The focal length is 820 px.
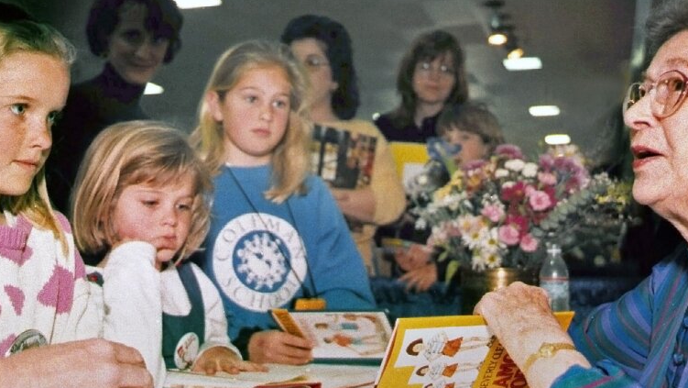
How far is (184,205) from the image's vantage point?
85.3 inches

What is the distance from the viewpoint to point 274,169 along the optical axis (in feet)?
8.29

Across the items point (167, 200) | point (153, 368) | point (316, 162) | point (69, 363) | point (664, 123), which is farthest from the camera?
point (316, 162)

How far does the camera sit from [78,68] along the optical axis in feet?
6.95

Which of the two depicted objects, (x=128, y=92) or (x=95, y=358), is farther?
(x=128, y=92)

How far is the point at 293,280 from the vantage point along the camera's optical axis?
251 centimetres

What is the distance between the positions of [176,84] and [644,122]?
4.57ft

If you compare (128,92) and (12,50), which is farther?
(128,92)

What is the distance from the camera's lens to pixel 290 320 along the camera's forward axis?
2.16 m

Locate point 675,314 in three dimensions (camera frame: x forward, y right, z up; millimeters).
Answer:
(1399, 570, -206)

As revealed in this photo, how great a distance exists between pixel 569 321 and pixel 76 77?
136 cm

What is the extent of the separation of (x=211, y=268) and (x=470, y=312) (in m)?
0.76

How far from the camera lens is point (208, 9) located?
244cm

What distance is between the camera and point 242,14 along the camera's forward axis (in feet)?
8.21

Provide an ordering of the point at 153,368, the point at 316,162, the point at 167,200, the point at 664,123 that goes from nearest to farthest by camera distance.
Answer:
the point at 664,123, the point at 153,368, the point at 167,200, the point at 316,162

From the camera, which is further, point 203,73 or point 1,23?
point 203,73

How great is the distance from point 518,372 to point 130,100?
4.29 feet

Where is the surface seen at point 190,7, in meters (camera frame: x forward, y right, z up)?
(2.40, -0.45, 0.54)

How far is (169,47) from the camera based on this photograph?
7.82 ft

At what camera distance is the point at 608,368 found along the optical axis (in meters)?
1.13

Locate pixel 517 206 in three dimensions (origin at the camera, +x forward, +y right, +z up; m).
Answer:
(2.50, 0.53, -0.04)

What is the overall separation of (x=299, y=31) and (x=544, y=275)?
1083mm

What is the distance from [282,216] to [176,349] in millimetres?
575
